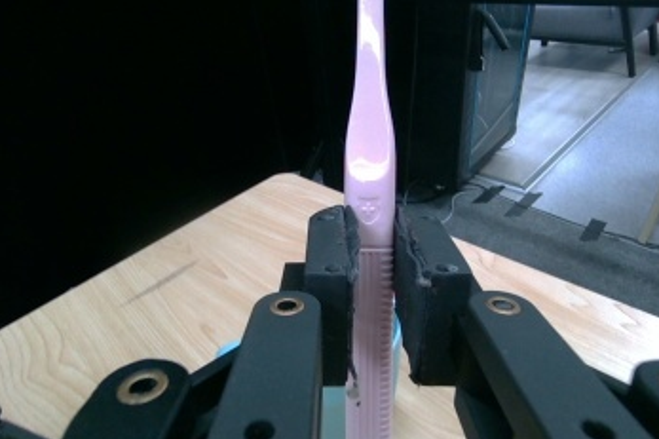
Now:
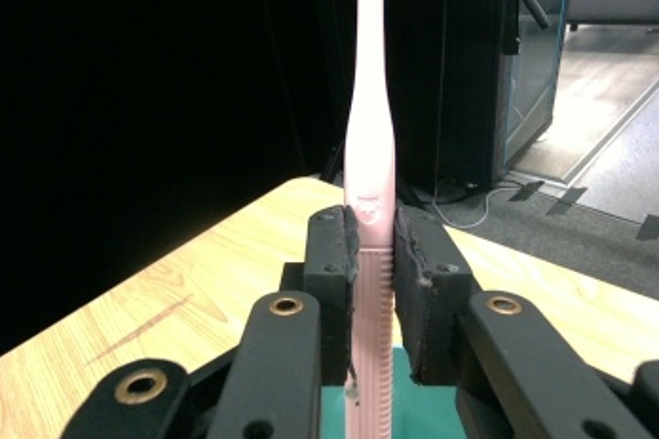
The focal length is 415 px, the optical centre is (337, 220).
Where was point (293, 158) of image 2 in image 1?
[276, 156]
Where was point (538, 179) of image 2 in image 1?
[500, 184]
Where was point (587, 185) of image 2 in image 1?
[542, 191]
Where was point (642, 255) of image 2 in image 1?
[583, 254]
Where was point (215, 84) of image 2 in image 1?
[209, 87]
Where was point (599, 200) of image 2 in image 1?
[551, 205]
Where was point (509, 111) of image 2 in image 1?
[475, 120]
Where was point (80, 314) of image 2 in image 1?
[109, 272]
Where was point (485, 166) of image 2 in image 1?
[452, 170]
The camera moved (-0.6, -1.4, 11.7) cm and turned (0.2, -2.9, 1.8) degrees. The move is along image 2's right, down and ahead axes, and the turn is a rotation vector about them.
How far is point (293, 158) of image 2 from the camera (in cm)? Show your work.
Same point in image 1: (276, 156)
Lens distortion: small
Without the rotation = (276, 156) rotated by (-0.2, 2.9, -1.8) degrees = (295, 159)
Shift in x = 295 - 293 = 2 px, too small to triangulate
Estimated depth ≈ 111.3 cm
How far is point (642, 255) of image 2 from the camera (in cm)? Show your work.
Same point in image 1: (583, 254)
Lens distortion: small
Without the rotation = (583, 254) rotated by (-0.2, 2.9, -1.8) degrees = (613, 248)
Shift in x = 613 - 642 = -29 px
Pixels from centre = 613 - 337 = 276 px
Depth = (focal length · move right - pixels from centre · move ahead) / shift = (415 · (-0.6) - 276 · 11.7) / (-29) = (-249 - 3229.2) / (-29) = -3478.2 / (-29) = 119.9 cm
